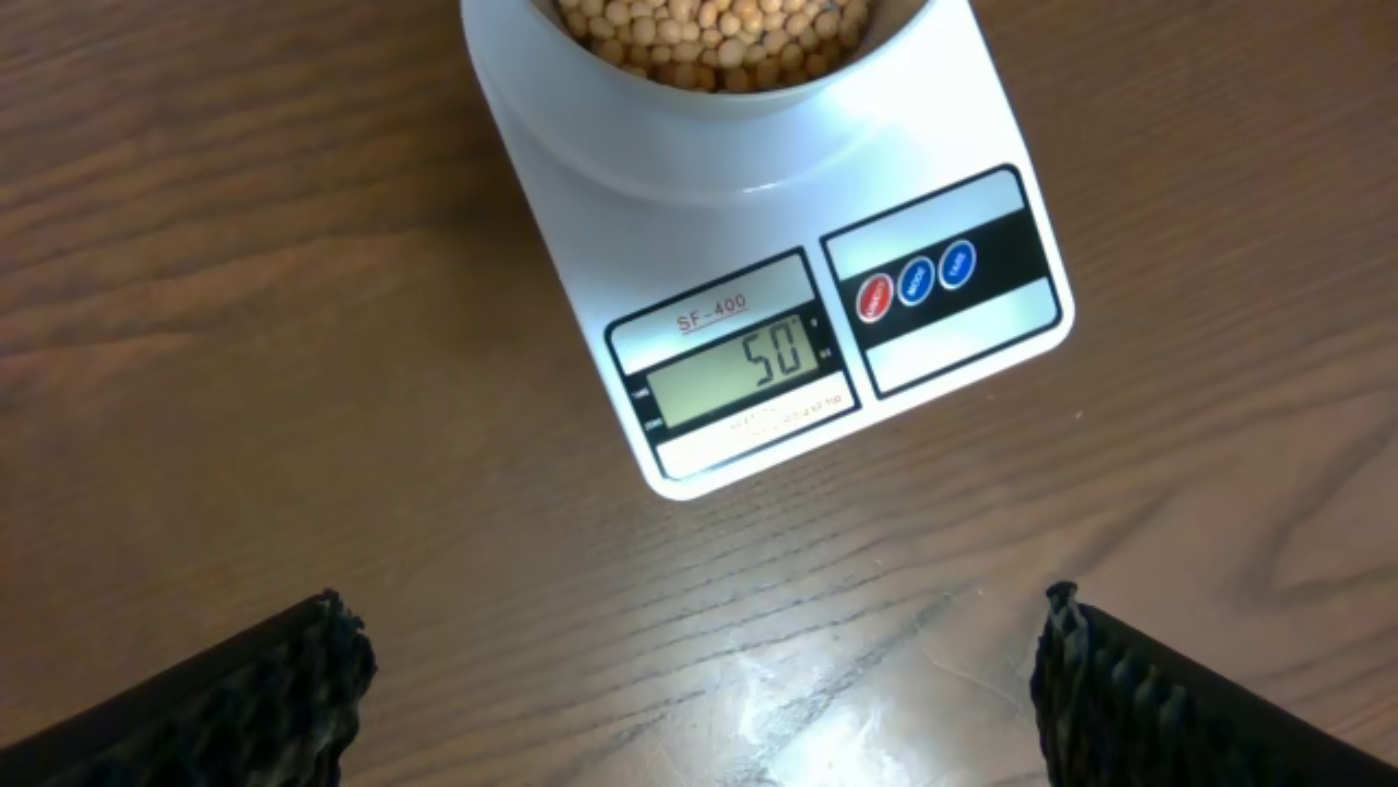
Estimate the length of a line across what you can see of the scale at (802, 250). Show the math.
Actual span ≈ 15.1 cm
Edges: (553, 259), (999, 80)
Span in pixels = √((999 - 553)² + (259 - 80)²) = 481 px
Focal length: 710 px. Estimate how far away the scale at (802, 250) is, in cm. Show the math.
Distance from the camera = focal length · actual span / span in pixels = 710 · 15.1 / 481 = 22.3 cm
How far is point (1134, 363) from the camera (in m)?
0.25
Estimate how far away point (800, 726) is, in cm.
24.3
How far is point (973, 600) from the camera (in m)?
0.24
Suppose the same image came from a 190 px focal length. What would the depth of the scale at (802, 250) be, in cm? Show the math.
Distance from the camera = focal length · actual span / span in pixels = 190 · 15.1 / 481 = 6.0 cm
